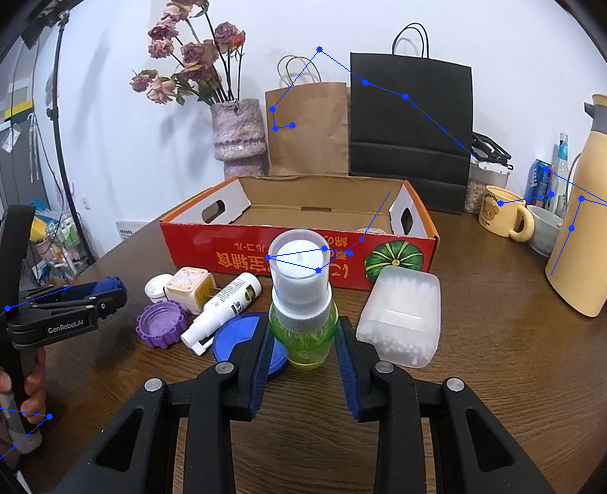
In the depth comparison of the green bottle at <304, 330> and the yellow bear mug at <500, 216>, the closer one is the green bottle.
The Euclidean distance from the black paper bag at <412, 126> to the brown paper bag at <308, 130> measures 9.0 inches.
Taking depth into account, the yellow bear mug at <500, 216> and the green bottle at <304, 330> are 17.8 inches apart.
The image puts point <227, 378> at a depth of 2.6 inches.
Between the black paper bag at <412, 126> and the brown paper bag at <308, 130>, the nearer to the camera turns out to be the black paper bag.
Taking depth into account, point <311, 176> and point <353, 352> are 15.0 inches apart.
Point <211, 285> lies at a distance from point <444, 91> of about 20.2 inches.
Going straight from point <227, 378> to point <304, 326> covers 1.5 inches.
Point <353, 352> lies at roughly 3.2 inches from the camera.
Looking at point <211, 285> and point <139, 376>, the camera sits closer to point <139, 376>.
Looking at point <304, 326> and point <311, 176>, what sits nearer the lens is point <304, 326>.
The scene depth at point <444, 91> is 13.1 inches.
